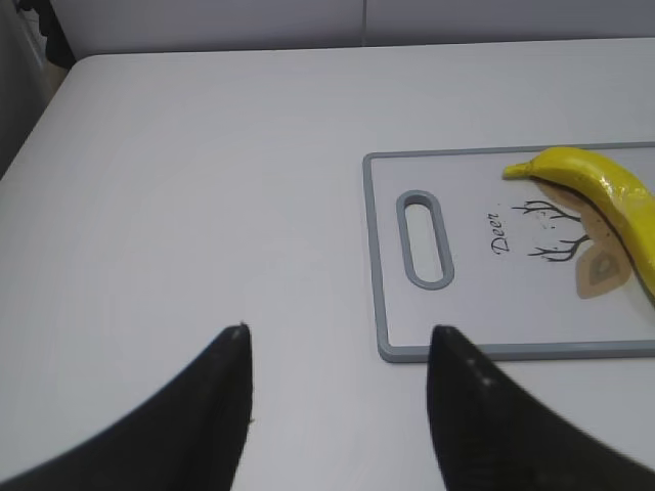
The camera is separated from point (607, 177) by 431 millimeters.
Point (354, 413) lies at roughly 346 millimeters from the camera.
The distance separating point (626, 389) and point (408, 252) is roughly 183 millimeters.
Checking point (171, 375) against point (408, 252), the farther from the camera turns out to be point (408, 252).
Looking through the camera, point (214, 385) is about 89 millimeters away.
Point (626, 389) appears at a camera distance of 348 millimeters.
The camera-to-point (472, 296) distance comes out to 397 millimeters.
